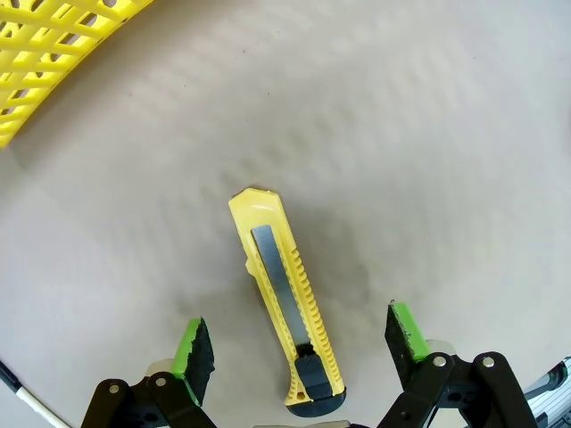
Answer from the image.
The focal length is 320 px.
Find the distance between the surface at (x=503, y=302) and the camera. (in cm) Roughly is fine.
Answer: 16
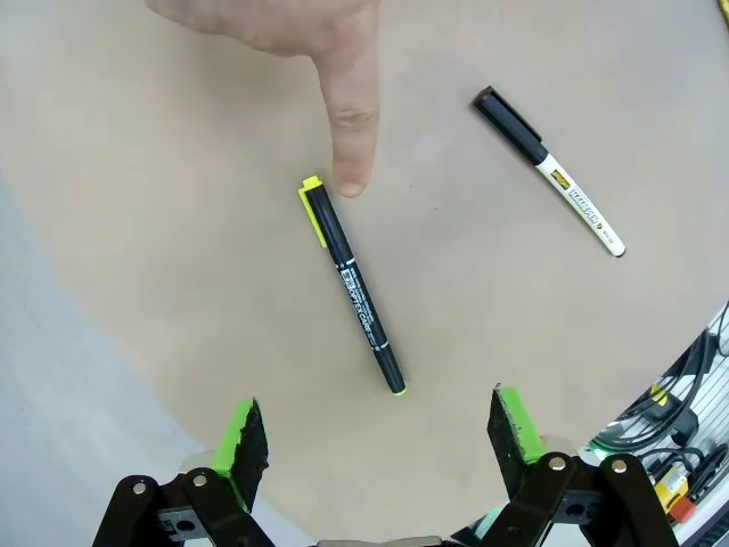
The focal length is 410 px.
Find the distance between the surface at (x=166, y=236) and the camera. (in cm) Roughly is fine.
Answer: 21
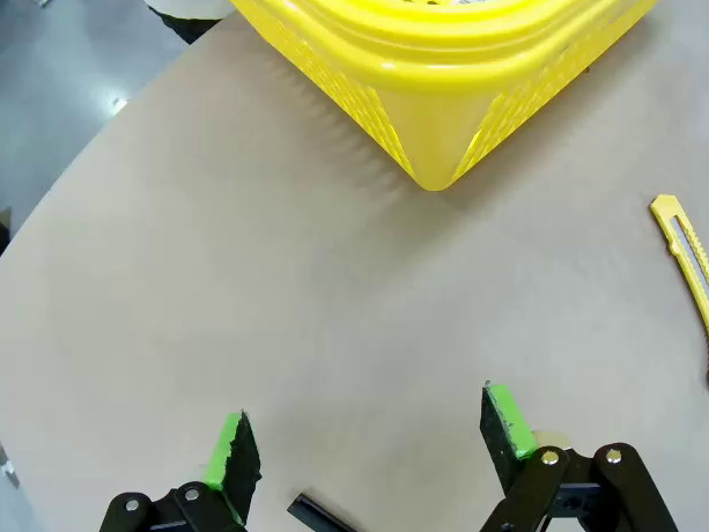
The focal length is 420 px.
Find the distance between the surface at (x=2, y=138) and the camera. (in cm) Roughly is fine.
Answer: 157
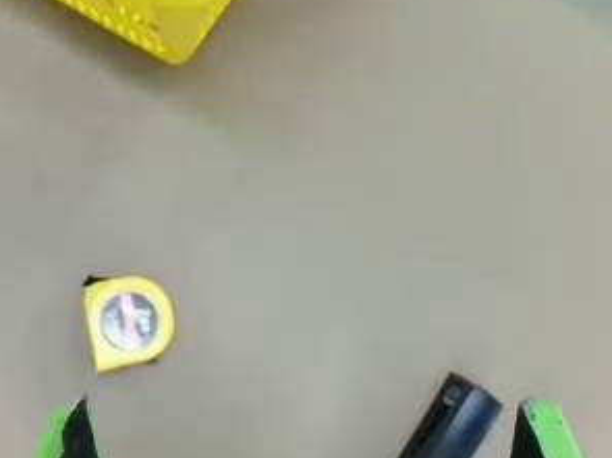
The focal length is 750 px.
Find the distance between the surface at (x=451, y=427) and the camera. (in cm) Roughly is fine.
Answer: 48
